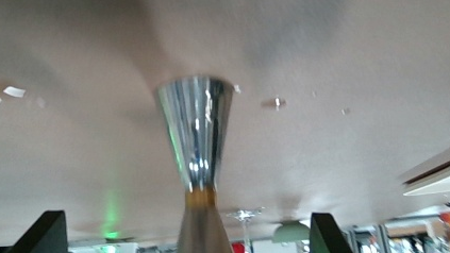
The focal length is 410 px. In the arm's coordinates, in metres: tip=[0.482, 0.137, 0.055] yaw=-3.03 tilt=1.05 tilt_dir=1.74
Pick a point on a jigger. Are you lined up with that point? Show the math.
Jigger: pixel (195, 130)
Where the gripper would land if it went straight down: (187, 237)
Error right in the picture ≈ 0.006 m
Error up in the picture ≈ -0.008 m, after correcting for the viewing angle (in raw pixels, the point is above the landing spot)
Picture right, in the arm's axes = (cos(yaw), sin(yaw)) = (cos(-3.03), sin(-3.03)) = (-0.994, -0.111)
Picture up, in the arm's axes = (-sin(yaw), cos(yaw)) = (0.111, -0.994)
Move = error right × picture right + error up × picture up = 0.006 × (-0.994, -0.111) + (-0.008) × (0.111, -0.994) = (-0.007, 0.007) m
New position = tip + move = (0.482, 0.137) + (-0.007, 0.007) = (0.475, 0.144) m
Length of the move = √((-0.007)² + 0.007²) = 0.010 m
Lined up (within 0.02 m)? 0.010 < 0.02, so yes
